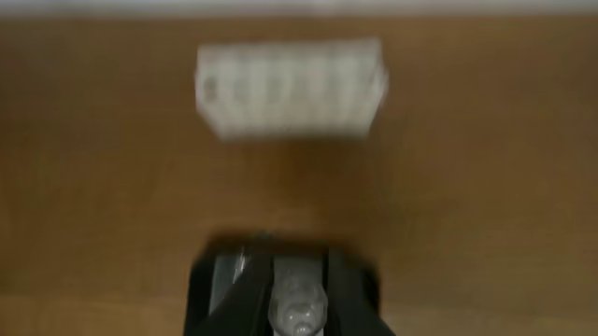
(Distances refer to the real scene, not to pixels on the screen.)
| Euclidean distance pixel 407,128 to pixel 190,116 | 27.6cm. |
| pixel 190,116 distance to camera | 39.5cm. |
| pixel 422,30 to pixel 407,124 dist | 14.3cm. |
